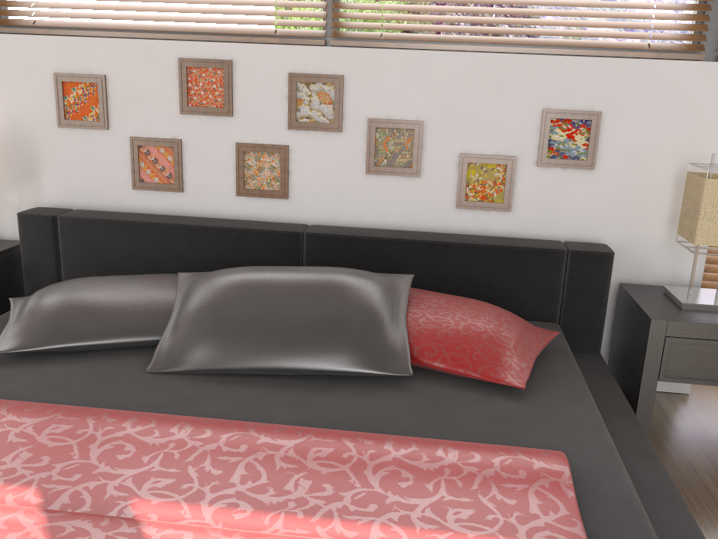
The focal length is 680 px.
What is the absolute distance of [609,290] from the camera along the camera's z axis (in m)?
2.32

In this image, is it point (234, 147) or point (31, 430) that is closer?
point (31, 430)

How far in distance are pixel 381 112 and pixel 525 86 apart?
514mm

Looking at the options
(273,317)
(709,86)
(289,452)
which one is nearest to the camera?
(289,452)

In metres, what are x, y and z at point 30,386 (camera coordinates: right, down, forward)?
(-0.83, 0.29, 1.72)

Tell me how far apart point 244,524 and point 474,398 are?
763mm

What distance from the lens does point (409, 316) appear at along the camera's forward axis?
1977 millimetres

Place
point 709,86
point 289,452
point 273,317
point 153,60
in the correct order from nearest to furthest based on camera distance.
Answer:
point 289,452 → point 273,317 → point 709,86 → point 153,60

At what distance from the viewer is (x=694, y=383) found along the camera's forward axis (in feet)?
6.87

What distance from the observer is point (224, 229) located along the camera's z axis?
7.98 ft

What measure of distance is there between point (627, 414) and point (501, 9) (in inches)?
61.1

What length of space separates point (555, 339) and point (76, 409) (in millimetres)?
1428

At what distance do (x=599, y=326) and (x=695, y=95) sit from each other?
851 millimetres

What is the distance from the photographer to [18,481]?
4.20 ft

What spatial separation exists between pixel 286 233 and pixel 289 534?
1.38 m

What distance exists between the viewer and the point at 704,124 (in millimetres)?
2310

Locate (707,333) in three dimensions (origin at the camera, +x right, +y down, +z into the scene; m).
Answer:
(1.06, 0.20, 2.05)

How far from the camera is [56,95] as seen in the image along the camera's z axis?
8.42 feet

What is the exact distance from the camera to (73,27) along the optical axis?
9.07 ft

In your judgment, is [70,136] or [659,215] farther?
[70,136]

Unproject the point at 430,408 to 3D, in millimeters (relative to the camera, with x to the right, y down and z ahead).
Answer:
(178, 346, 1683)

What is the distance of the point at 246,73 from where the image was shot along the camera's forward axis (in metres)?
2.46

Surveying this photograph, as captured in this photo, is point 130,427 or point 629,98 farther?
point 629,98
